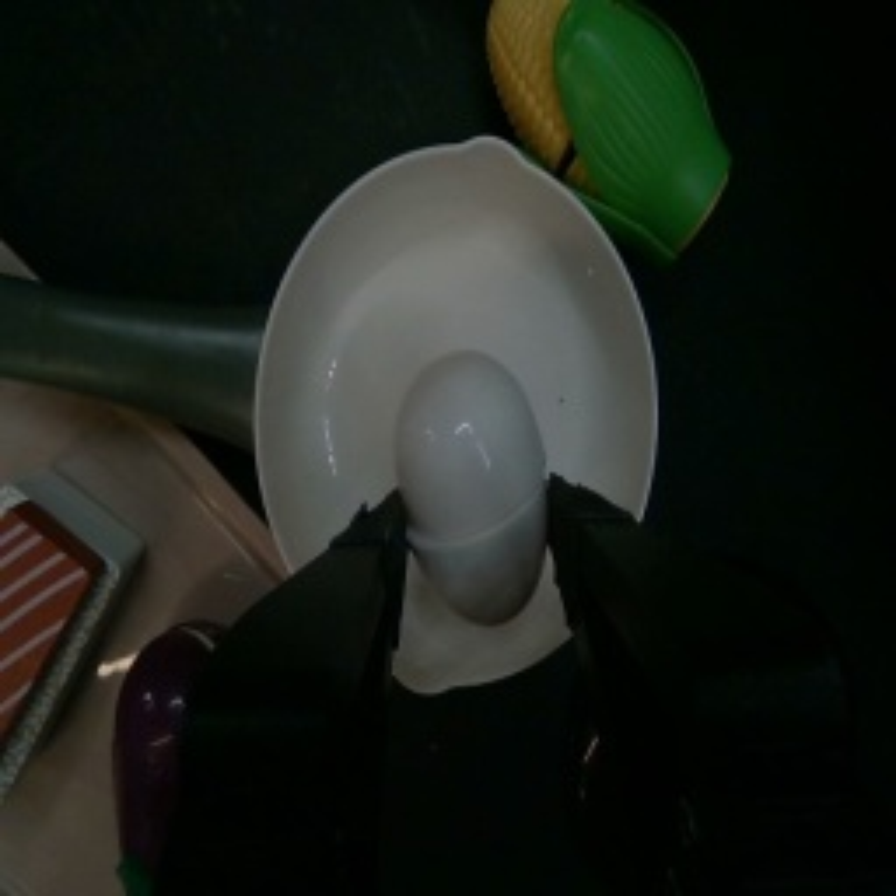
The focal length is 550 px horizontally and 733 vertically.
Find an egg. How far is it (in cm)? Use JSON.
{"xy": [467, 491], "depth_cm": 11.7}
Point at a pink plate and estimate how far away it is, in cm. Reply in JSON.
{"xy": [92, 474], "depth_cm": 16.7}
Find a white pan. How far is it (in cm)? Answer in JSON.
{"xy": [439, 334], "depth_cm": 16.0}
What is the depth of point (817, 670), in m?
0.072
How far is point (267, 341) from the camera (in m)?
0.142
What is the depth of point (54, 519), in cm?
15.5
